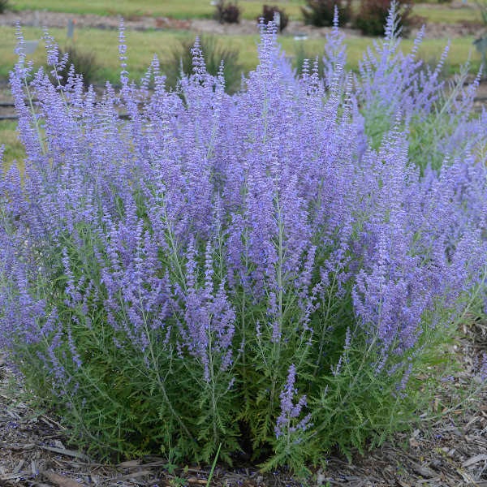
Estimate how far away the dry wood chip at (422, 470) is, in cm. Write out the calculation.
Opposite edges: (411, 465), (433, 476)
True size: about 13.6 cm
Size in pixels = sqrt((433 - 411)^2 + (476 - 465)^2) = 25 px
Focal length: about 630 px
Depth = focal length * true size / size in pixels = 630 * 13.6 / 25 = 342.7 cm
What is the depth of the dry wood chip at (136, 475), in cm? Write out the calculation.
Opposite edges: (117, 479), (151, 471)
True size: about 17.8 cm
Size in pixels = sqrt((151 - 117)^2 + (479 - 471)^2) = 35 px
Depth = focal length * true size / size in pixels = 630 * 17.8 / 35 = 320.4 cm
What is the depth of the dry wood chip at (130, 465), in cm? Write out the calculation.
Opposite edges: (117, 465), (140, 463)
True size: about 11.8 cm
Size in pixels = sqrt((140 - 117)^2 + (465 - 463)^2) = 23 px
Depth = focal length * true size / size in pixels = 630 * 11.8 / 23 = 323.2 cm
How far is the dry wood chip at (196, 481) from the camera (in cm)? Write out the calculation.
Opposite edges: (186, 482), (206, 482)
True size: about 10.1 cm
Size in pixels = 206 - 186 = 20 px
Depth = focal length * true size / size in pixels = 630 * 10.1 / 20 = 318.1 cm
